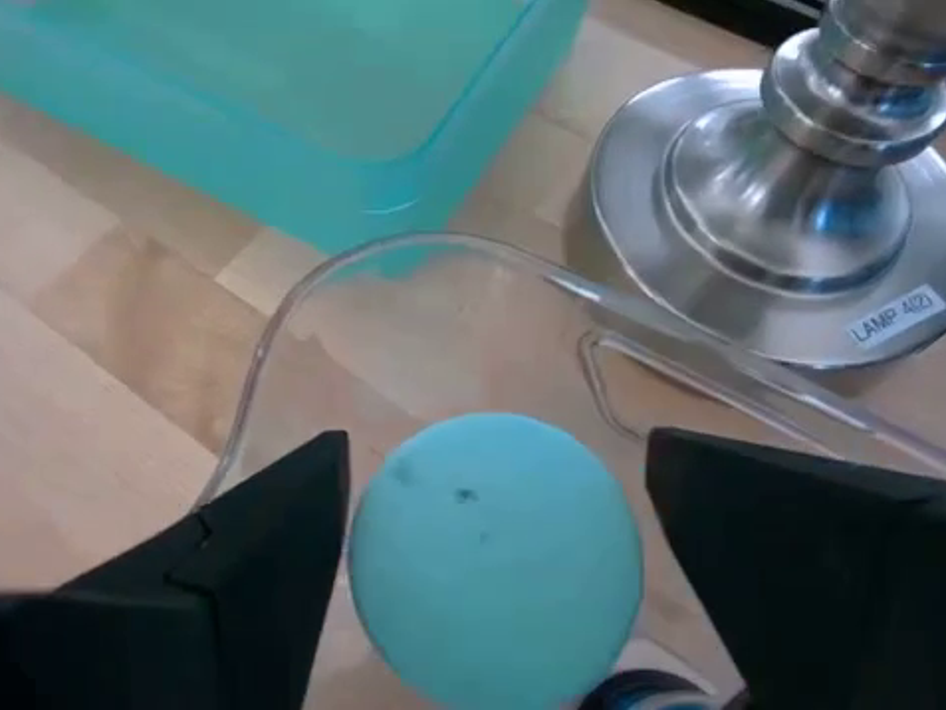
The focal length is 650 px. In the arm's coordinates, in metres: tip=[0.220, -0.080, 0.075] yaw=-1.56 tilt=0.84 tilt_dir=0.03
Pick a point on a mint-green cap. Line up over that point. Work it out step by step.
Mint-green cap: pixel (494, 530)
Spot straight below the gripper: (507, 459)
Gap right in the image ≈ -0.003 m
Gap up in the image ≈ -0.015 m
Image right, in the arm's axes = (cos(yaw), sin(yaw)) = (cos(-1.56), sin(-1.56)) = (0.011, -1.000)
Image up, in the arm's axes = (-sin(yaw), cos(yaw)) = (1.000, 0.011)
Move = gap right · image right + gap up · image up = -0.003 · (0.011, -1.000) + (-0.015) · (1.000, 0.011) = (-0.015, 0.003) m
New position = tip + move = (0.220, -0.080) + (-0.015, 0.003) = (0.205, -0.077) m
Distance to move = √((-0.015)² + 0.003²) = 0.015 m
Lined up to begin with (within 0.02 m)? 0.015 < 0.02, so yes
